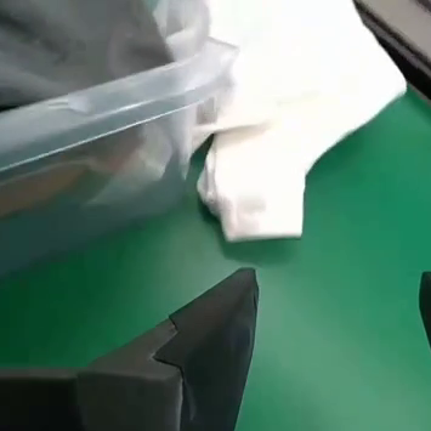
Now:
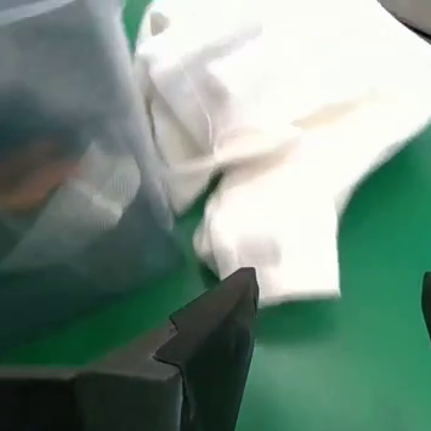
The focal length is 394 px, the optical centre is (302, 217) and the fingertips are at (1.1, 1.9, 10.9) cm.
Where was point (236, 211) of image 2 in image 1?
[231, 169]
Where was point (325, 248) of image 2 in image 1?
[296, 203]
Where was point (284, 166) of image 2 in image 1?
[264, 135]
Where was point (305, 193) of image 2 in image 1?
[284, 159]
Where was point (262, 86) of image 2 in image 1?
[257, 68]
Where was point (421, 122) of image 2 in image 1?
[372, 114]
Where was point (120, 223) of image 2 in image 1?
[162, 177]
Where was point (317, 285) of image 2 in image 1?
[287, 229]
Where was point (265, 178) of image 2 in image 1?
[249, 143]
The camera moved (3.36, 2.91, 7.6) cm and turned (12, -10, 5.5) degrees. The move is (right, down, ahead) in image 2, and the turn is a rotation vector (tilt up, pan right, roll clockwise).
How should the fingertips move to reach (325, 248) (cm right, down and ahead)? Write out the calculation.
In image 1: (296, 203)
Lens distortion: small
Without the rotation = (296, 203) rotated by (-12, 10, -5.5) degrees = (369, 284)
Disparity in x = 369 - 325 = 44 px
Pixels from centre = 369 - 302 = 67 px
Depth = (focal length * move right - pixels from centre * move ahead) / disparity = (394 * 3.36 - 67 * 7.6) / 44 = (1323.84 - 509.2) / 44 = 814.64 / 44 = 18.5 cm
Right of the camera = (x - centre x) * depth / focal length = (325 - 302) * 18.5 / 394 = 1.1 cm
Down from the camera = (y - centre y) * depth / focal length = (248 - 217) * 18.5 / 394 = 1.5 cm
From the fingertips = (right, down, depth) - fingertips = (1.1, 1.5, 18.5) - (1.1, 1.9, 10.9) = (0.0, -0.4, 7.6) cm
Between the fingers? no
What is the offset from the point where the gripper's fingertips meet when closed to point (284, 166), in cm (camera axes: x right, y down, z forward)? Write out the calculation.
In image 1: (264, 135)
Lens distortion: small
Without the rotation = (264, 135) rotated by (-12, 10, -5.5) degrees = (330, 219)
Disparity in y = 219 - 166 = 53 px
Pixels from centre = 219 - 217 = 2 px
Depth = (focal length * move down - pixels from centre * move ahead) / disparity = (394 * 2.91 - 2 * 7.6) / 53 = (1146.54 - 15.2) / 53 = 1131.34 / 53 = 21.3 cm
Right of the camera = (x - centre x) * depth / focal length = (284 - 302) * 21.3 / 394 = -1.0 cm
Down from the camera = (y - centre y) * depth / focal length = (166 - 217) * 21.3 / 394 = -2.8 cm
From the fingertips = (right, down, depth) - fingertips = (-1.0, -2.8, 21.3) - (1.1, 1.9, 10.9) = (-2.1, -4.7, 10.4) cm
Between the fingers? no
